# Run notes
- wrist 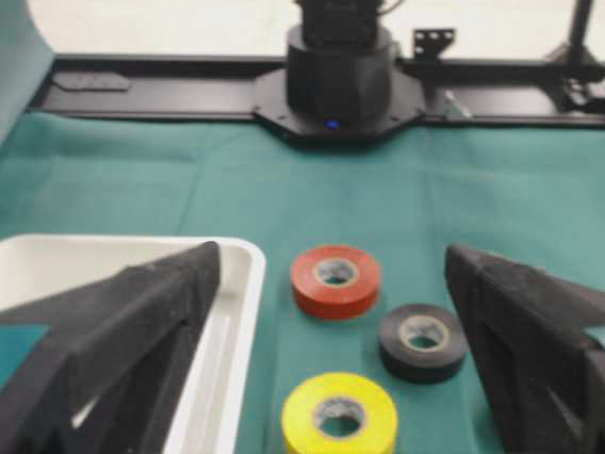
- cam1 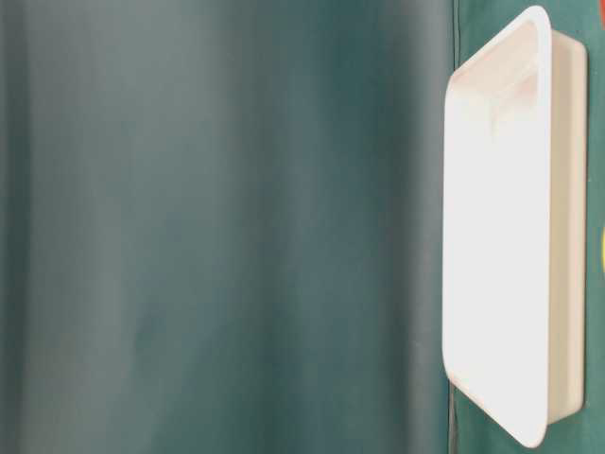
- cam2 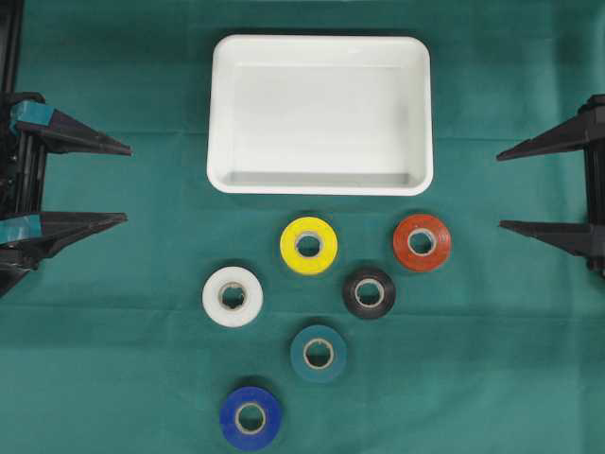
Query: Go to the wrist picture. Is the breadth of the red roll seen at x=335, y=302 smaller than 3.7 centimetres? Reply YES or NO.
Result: NO
